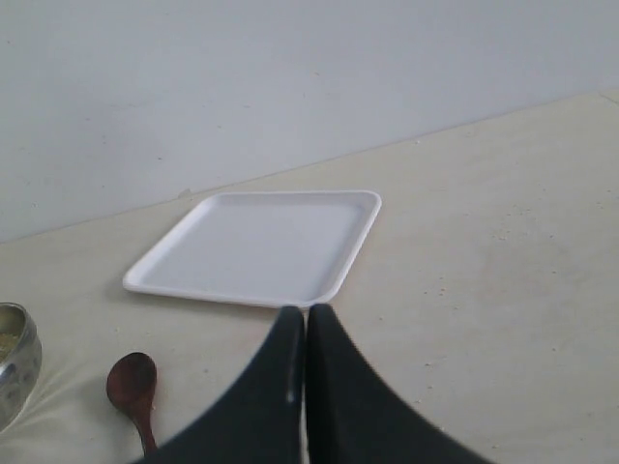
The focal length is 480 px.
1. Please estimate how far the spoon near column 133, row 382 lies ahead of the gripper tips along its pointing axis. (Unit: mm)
about 216 mm
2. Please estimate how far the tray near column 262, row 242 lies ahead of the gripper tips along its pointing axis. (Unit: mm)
about 395 mm
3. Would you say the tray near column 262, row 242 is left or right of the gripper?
left
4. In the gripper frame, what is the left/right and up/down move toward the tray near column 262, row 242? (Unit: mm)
46 mm left; 150 mm down
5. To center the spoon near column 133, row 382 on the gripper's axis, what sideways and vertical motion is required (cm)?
13.7 cm left; 19.3 cm down
